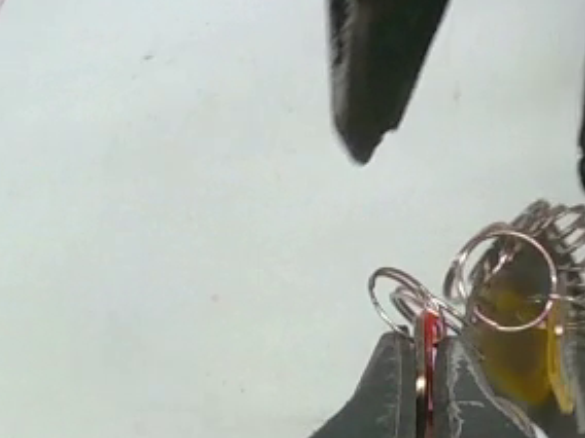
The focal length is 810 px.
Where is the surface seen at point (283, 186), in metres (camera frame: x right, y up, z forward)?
(-0.005, 0.023, 0.588)

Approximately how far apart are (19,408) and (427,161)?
1.105 ft

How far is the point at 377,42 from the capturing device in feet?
0.48

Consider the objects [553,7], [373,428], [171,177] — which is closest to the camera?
[373,428]

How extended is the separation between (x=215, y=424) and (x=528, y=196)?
0.783ft

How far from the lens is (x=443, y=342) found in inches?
5.44

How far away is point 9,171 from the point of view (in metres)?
0.77

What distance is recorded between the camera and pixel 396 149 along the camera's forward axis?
1.807 feet

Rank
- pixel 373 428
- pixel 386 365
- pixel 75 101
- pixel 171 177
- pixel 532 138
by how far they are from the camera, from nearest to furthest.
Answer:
pixel 373 428
pixel 386 365
pixel 532 138
pixel 171 177
pixel 75 101

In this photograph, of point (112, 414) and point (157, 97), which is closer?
point (112, 414)

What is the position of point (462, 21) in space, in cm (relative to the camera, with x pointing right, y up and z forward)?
(12.4, 14.5, 58.4)

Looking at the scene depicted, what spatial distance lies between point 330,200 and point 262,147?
8.8 centimetres

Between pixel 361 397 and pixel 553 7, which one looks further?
pixel 553 7

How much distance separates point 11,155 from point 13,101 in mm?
74

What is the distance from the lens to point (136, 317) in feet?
1.94

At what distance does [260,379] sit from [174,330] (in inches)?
3.47

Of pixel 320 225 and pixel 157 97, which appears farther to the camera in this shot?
pixel 157 97

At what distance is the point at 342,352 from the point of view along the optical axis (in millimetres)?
487

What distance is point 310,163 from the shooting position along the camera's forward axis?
586mm

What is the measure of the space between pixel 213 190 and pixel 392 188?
0.15 m

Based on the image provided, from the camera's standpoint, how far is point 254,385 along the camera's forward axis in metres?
0.51

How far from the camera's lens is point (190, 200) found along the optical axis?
2.063 feet

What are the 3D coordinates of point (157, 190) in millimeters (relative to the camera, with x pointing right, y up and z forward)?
(-102, 22, 653)
